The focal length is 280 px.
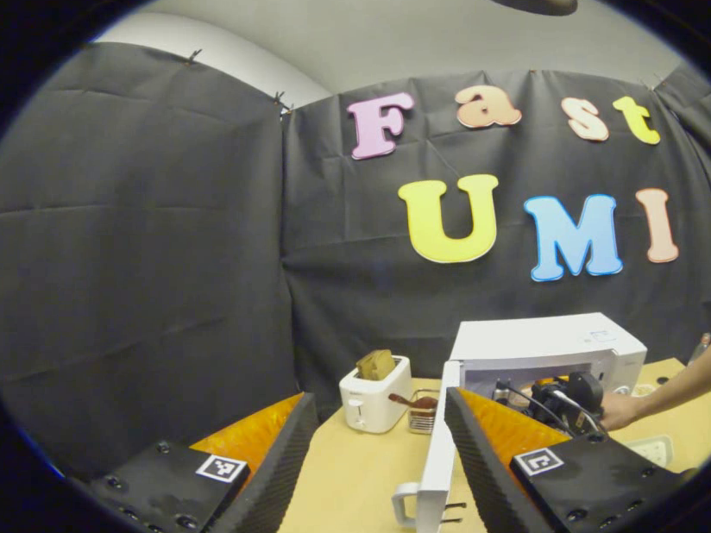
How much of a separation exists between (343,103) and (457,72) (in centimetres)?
55.1

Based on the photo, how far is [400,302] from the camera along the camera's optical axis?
913mm

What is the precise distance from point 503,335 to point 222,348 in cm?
81.4

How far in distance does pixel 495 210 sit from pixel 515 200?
84mm

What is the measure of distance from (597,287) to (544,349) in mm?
494

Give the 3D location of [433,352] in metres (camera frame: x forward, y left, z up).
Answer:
(0.867, -0.263, -0.332)

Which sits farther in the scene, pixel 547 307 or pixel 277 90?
pixel 277 90

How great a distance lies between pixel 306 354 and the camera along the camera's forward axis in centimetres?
106.3

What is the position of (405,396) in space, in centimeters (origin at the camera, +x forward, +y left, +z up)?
(67.3, -13.4, -40.6)

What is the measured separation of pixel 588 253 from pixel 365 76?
2650 millimetres

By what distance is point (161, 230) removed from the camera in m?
0.662

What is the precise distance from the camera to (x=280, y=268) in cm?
106.1

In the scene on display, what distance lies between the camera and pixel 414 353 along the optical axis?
890 mm

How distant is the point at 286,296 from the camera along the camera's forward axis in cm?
104.9

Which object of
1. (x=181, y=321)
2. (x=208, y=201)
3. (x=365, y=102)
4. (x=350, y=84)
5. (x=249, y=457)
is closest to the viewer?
(x=249, y=457)

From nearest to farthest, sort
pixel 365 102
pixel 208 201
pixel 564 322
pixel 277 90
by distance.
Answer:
pixel 564 322, pixel 208 201, pixel 365 102, pixel 277 90

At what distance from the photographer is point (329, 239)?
102.9cm

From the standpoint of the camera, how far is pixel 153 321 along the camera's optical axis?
605 millimetres

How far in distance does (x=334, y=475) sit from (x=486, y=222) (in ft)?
3.024

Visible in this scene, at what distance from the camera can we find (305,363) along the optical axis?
1.050m

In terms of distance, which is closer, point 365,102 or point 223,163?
point 223,163

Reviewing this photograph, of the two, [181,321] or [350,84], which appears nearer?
[181,321]

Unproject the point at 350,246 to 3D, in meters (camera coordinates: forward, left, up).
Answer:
(0.985, 0.018, 0.083)
